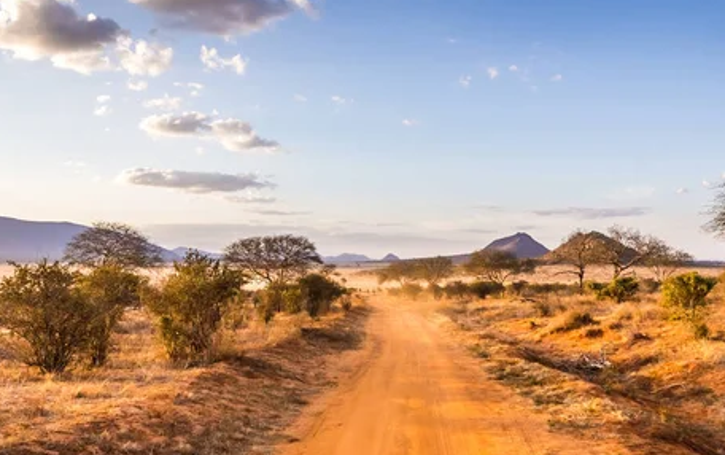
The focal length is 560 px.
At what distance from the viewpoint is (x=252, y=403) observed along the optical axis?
12.6 metres

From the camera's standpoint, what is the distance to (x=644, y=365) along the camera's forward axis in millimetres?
17693

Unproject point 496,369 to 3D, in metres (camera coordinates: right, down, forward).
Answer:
(4.19, 4.47, 17.44)

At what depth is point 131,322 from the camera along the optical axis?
31.4 metres

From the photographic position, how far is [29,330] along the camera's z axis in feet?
47.3

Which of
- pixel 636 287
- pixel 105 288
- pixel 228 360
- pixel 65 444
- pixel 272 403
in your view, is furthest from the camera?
pixel 636 287

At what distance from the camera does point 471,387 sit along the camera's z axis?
1478 cm

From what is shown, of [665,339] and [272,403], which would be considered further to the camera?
[665,339]

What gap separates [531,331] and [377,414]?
62.3ft

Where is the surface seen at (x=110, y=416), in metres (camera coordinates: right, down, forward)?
(-4.32, 3.24, 9.48)

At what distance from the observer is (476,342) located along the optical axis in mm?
24378

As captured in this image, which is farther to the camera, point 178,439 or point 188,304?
point 188,304

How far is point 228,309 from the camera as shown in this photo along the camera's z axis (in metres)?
18.9

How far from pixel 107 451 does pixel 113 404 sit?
2334mm

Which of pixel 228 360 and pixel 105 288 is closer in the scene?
pixel 228 360

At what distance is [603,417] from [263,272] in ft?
154

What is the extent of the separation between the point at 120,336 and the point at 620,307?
24092 mm

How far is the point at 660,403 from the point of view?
1397 cm

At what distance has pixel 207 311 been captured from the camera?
17.5 metres

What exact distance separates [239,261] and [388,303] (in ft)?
54.1

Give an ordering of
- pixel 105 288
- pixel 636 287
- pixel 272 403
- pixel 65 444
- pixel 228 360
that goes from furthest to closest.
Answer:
pixel 636 287 → pixel 105 288 → pixel 228 360 → pixel 272 403 → pixel 65 444

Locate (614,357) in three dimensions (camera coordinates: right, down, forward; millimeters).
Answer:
(8837, 4566, 19626)

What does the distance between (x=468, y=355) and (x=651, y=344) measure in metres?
6.27
